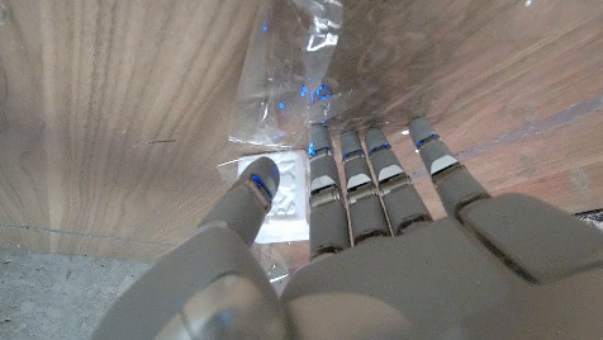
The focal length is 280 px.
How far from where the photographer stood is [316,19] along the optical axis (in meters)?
0.097

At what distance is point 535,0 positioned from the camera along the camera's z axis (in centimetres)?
8.4

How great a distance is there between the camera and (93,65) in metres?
0.123

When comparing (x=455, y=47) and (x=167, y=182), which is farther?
(x=167, y=182)

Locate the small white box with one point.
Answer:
(278, 201)

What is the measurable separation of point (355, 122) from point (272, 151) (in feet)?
0.165

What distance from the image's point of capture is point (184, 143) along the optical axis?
167mm

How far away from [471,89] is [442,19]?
39 millimetres

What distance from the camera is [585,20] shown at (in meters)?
0.087

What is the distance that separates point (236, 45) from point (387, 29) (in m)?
0.056

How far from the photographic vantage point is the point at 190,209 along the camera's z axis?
0.255m

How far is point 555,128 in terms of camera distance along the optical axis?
0.135 metres

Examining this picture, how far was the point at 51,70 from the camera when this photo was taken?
4.99 inches

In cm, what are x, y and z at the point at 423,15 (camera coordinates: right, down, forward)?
(4.2, -4.8, 9.2)

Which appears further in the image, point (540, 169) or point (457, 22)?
point (540, 169)

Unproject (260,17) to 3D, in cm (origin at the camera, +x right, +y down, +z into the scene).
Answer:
(-1.4, -4.8, 9.8)

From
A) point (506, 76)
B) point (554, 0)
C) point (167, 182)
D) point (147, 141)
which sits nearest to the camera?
point (554, 0)

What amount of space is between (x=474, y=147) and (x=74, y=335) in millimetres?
780
